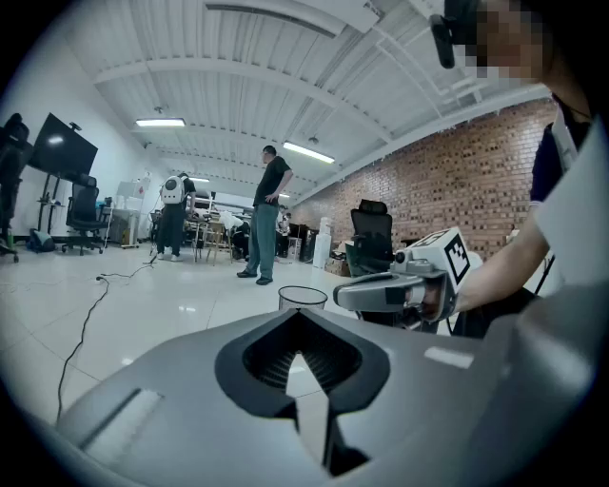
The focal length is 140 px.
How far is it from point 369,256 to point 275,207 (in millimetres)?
1187

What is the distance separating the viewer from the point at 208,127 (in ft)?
8.163

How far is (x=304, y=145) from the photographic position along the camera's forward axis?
3120mm

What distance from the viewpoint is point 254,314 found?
0.878 m

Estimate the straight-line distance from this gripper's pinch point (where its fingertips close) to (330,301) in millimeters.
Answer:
1360

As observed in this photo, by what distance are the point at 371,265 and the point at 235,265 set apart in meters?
2.247

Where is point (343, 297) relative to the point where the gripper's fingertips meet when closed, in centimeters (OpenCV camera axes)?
(3.7, 0.6, 3.5)

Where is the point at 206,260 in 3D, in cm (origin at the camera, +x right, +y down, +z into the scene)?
(-174.8, 34.5, 239.3)

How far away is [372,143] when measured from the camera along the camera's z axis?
8.565ft

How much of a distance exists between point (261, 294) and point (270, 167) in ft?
4.859

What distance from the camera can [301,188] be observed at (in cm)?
574.5

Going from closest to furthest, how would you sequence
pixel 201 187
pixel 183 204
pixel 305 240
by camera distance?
pixel 183 204, pixel 305 240, pixel 201 187

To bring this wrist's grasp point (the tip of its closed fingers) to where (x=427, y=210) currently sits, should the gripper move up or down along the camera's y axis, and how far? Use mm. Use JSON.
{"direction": "up", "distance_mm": 507}

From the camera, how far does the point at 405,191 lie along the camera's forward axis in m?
2.024

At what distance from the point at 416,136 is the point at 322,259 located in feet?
10.576

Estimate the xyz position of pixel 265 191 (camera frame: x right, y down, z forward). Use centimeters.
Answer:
(-41.9, -60.2, 164.7)

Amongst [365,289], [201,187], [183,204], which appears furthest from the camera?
[201,187]

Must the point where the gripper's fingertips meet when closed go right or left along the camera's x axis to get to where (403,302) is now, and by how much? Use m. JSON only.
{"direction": "right", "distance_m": 0.102}

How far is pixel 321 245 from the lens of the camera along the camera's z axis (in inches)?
138.63

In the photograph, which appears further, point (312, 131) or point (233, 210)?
point (233, 210)

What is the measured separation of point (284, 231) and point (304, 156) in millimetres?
2212

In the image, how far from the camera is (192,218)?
82.18 inches

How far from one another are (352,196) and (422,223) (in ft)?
5.999

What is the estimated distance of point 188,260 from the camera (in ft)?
7.153

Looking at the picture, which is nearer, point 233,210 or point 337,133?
point 337,133

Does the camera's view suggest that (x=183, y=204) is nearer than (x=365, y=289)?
No

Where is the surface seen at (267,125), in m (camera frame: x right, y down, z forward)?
(-0.711, -2.525, 2.561)
